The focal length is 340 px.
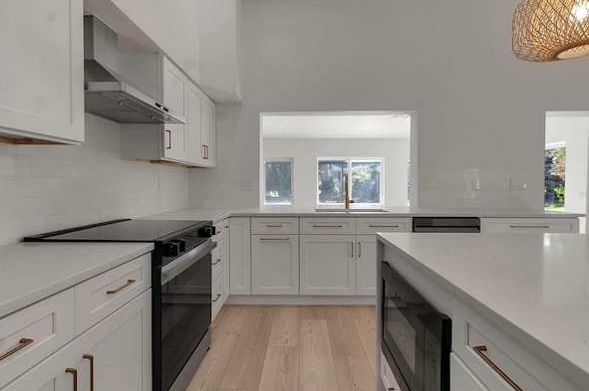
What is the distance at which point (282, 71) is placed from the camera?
365 centimetres

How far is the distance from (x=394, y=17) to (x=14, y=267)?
3810 millimetres

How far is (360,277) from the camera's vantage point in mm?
3208

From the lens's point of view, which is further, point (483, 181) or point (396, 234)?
point (483, 181)

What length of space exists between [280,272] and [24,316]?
2490mm

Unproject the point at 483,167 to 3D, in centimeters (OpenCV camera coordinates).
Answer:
(201, -30, 363)

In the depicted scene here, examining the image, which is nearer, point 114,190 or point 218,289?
point 114,190

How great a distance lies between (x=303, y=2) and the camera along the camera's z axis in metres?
3.62

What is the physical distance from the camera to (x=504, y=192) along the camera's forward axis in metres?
3.63

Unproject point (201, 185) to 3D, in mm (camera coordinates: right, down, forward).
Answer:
(-999, -107, 3705)

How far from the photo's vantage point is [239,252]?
10.5 feet

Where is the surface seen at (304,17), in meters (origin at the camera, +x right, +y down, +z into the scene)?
(0.11, -1.89, 3.63)

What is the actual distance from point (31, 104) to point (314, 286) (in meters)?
2.58

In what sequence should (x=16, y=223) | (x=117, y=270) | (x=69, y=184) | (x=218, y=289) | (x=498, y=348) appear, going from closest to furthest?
1. (x=498, y=348)
2. (x=117, y=270)
3. (x=16, y=223)
4. (x=69, y=184)
5. (x=218, y=289)

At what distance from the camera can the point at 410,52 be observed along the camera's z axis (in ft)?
11.9

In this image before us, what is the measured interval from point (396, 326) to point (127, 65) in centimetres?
230

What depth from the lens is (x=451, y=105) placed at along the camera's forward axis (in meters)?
3.62

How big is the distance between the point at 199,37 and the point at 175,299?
254cm

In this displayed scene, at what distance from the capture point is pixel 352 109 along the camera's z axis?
3659 millimetres

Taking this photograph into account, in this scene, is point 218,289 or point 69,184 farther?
point 218,289

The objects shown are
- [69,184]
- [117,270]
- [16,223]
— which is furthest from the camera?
[69,184]

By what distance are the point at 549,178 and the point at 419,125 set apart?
416 centimetres

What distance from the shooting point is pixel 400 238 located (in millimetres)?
1623
